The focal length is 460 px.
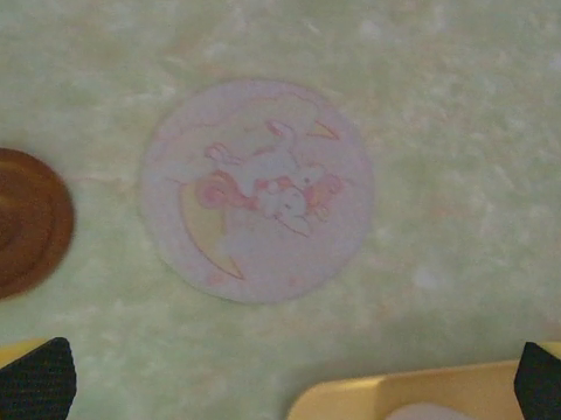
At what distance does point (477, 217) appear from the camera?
373 mm

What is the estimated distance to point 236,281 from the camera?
339 mm

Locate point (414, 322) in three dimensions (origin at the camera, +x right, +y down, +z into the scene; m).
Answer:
(0.102, 0.085, 0.350)

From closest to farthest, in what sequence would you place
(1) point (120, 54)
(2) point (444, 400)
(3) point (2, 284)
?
1. (3) point (2, 284)
2. (2) point (444, 400)
3. (1) point (120, 54)

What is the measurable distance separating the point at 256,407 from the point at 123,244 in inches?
5.90

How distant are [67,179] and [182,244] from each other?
0.099 m

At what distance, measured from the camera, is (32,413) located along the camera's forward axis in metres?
0.087

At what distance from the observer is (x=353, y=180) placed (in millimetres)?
366

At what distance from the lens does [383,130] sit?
381 mm

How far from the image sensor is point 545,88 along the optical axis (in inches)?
16.10

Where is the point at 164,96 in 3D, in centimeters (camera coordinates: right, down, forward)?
(-9.3, -9.1, 36.5)

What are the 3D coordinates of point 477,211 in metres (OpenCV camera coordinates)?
(0.162, 0.001, 0.374)

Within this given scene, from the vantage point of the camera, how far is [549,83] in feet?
1.347

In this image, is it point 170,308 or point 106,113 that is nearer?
point 170,308

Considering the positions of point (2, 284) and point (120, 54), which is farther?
point (120, 54)

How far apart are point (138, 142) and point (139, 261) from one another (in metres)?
0.092

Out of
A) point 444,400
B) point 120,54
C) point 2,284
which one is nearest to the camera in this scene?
point 2,284

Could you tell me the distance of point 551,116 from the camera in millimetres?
403

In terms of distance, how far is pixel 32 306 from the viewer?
32.1 centimetres

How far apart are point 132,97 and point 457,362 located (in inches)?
12.75

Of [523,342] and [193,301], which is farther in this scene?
[523,342]

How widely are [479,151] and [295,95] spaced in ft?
0.540

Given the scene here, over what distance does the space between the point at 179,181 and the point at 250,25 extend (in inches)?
5.93
